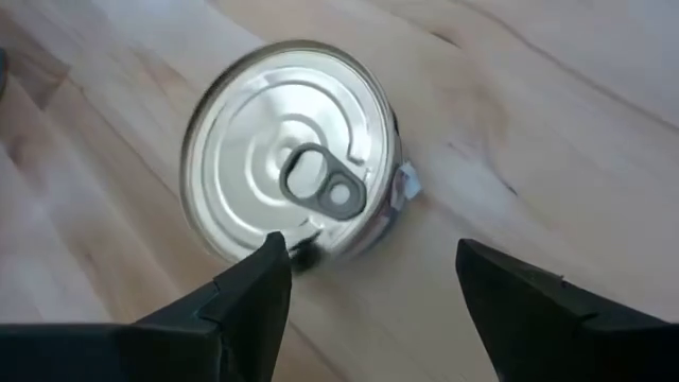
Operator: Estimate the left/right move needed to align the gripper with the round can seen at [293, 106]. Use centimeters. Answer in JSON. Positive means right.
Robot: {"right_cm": -2.9}
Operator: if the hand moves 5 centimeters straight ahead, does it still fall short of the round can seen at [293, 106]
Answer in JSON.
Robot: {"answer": false}
